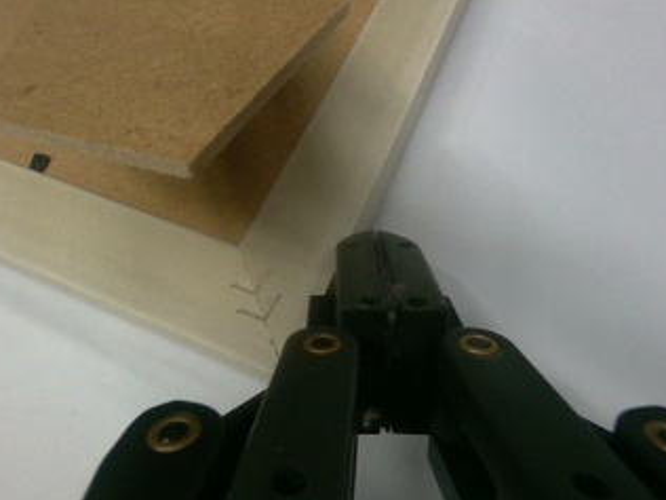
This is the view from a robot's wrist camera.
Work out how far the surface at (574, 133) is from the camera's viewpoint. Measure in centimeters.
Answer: 16.4
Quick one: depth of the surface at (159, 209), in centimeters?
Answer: 15.4
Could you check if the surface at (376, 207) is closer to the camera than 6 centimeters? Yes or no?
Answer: no
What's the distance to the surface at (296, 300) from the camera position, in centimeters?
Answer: 12.7
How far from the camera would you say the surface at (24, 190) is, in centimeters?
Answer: 16.3
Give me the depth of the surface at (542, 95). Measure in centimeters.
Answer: 17.1
